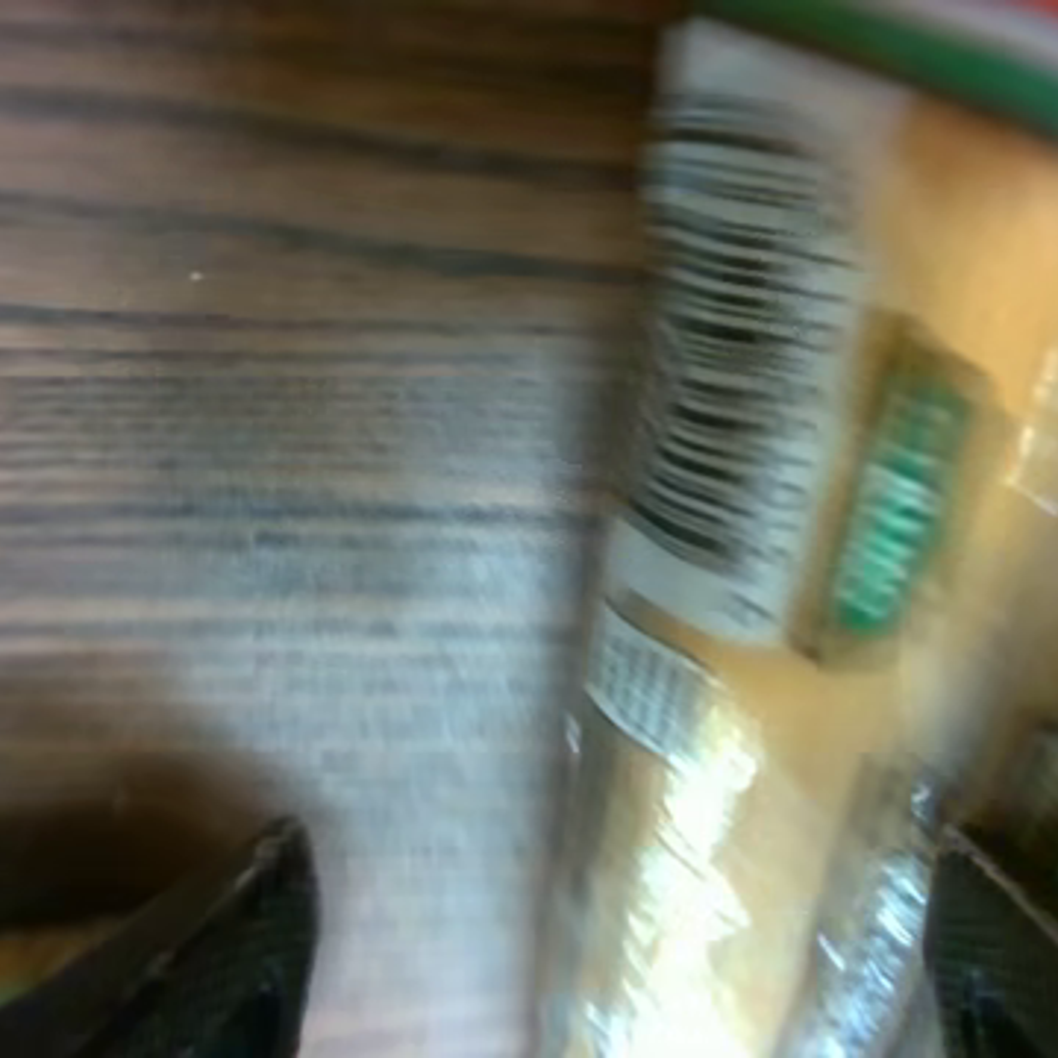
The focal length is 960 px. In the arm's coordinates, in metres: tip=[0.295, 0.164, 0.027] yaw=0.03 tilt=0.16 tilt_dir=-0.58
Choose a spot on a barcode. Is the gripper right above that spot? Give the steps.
Barcode: at (756, 304)
Spot straight below the gripper: (589, 681)
Gap right in the picture ≈ 0.015 m
Gap up in the picture ≈ 0.053 m
Picture right, in the arm's axes = (cos(yaw), sin(yaw)) = (cos(0.03), sin(0.03)) = (1.000, 0.030)
Picture up, in the arm's axes = (-sin(yaw), cos(yaw)) = (-0.030, 1.000)
Move = gap right × picture right + gap up × picture up = 0.015 × (1.000, 0.030) + 0.053 × (-0.030, 1.000) = (0.013, 0.053) m
New position = tip + move = (0.295, 0.164) + (0.013, 0.053) = (0.308, 0.217) m
Distance to move = √(0.013² + 0.053²) = 0.055 m
Lined up (within 0.02 m)? 0.055 ≥ 0.02, so no
